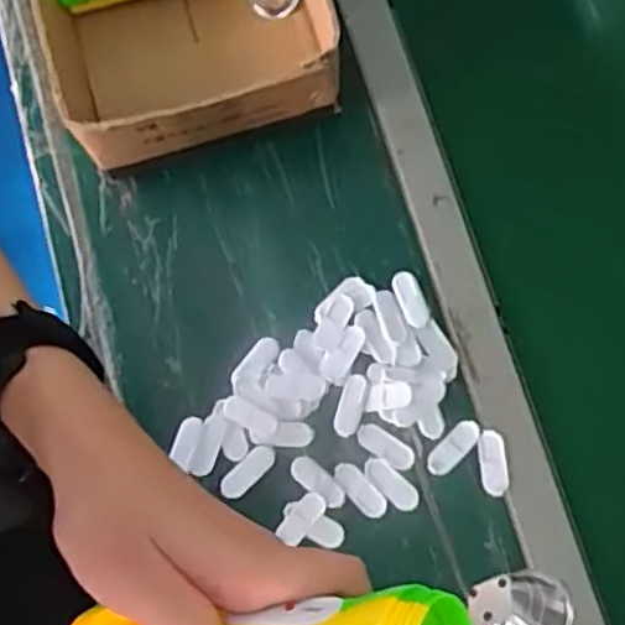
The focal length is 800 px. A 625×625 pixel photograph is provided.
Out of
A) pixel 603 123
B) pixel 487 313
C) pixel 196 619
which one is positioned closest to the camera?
pixel 196 619

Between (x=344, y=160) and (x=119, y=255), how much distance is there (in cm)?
20.8

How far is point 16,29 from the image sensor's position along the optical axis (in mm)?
791

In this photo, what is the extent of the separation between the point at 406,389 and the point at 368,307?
7.8 cm

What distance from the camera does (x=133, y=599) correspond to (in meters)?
0.266

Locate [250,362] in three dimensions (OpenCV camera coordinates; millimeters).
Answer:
(-49, 41, 652)

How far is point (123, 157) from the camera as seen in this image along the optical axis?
27.22 inches

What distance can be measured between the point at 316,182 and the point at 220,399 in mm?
204

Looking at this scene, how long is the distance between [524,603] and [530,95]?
74.5 cm

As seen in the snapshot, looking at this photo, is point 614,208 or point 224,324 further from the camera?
point 614,208

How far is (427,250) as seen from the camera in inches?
26.47

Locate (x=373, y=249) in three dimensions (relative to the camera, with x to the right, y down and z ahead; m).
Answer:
(0.052, -0.051, 0.680)

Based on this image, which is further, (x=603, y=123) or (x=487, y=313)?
(x=603, y=123)

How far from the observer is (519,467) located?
608mm

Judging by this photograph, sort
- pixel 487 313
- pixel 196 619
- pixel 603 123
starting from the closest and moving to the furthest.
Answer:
pixel 196 619
pixel 487 313
pixel 603 123

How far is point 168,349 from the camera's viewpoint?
26.47 inches

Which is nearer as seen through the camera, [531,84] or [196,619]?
[196,619]

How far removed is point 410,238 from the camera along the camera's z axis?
678mm

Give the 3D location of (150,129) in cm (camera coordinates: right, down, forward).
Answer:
(-12.4, -13.9, 66.3)

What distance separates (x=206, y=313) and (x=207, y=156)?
0.139 meters

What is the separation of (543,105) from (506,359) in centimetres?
39.6

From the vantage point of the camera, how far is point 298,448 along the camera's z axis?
24.67 inches

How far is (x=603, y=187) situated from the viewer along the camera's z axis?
2.971 feet
